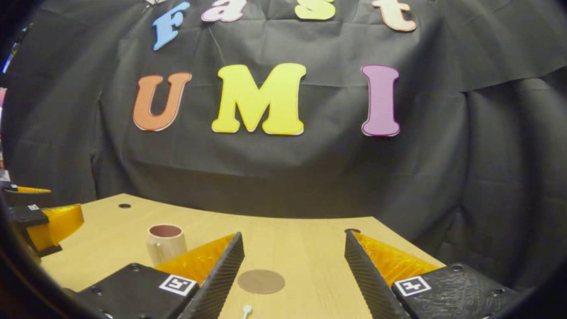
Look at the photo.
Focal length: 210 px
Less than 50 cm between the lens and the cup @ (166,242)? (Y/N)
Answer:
Y
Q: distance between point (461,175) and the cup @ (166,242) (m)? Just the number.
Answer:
1.016
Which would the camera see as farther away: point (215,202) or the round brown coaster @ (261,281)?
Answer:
point (215,202)
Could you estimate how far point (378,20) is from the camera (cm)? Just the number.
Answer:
69.5
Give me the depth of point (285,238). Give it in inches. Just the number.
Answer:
23.4
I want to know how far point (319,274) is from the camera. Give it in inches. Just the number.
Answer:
15.7
